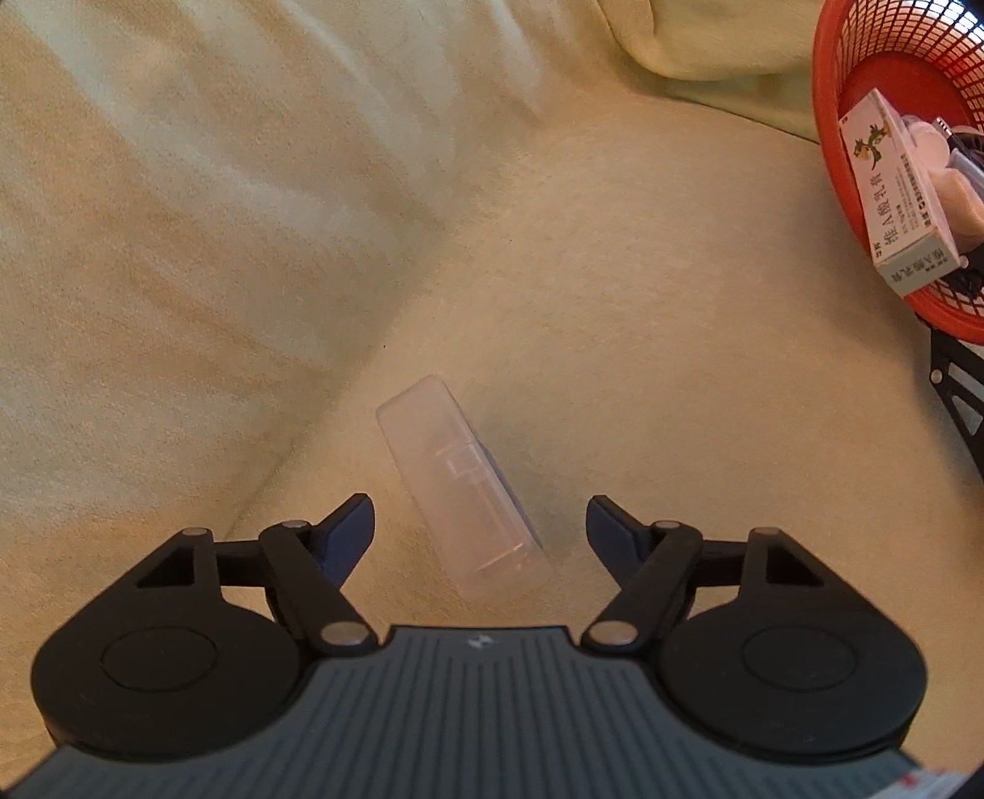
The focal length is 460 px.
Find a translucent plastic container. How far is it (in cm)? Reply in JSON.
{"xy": [490, 553], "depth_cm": 14.5}
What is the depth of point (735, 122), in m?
0.313
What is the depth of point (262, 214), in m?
0.165
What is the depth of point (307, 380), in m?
0.231
